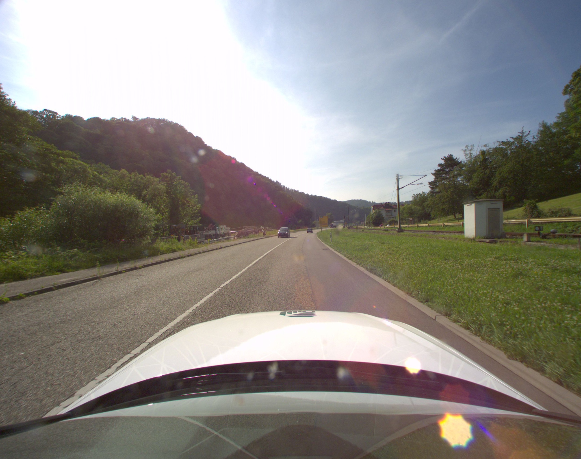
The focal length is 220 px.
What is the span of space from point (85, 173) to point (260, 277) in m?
25.6

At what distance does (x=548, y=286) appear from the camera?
4.34m

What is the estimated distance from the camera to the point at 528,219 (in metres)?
19.2

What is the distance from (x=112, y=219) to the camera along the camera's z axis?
1195cm

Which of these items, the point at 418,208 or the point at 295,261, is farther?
the point at 418,208

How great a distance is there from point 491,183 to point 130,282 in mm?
60453

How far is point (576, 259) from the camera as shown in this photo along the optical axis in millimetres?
6958

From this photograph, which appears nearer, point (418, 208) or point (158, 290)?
point (158, 290)

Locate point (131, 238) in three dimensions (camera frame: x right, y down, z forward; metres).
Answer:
(-10.02, 0.61, 13.40)

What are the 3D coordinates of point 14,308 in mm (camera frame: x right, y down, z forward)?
(-5518, 1565, 4277)

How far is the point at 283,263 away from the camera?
10.2 meters

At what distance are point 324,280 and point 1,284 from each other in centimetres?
883

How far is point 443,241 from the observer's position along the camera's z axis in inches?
591

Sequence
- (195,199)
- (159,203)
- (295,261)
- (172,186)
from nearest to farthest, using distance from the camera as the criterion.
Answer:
(295,261) → (159,203) → (172,186) → (195,199)

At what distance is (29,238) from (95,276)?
5376mm

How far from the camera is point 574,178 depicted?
3837cm

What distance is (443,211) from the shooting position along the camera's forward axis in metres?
50.2

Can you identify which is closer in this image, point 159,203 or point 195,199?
point 159,203

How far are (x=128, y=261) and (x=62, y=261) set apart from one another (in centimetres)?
235

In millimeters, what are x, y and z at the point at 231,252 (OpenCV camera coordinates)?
(-4345, 1630, 14968)

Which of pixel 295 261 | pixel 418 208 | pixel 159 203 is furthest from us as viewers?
pixel 418 208

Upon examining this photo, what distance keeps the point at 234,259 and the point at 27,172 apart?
17.4 m

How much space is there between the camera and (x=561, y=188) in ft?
124
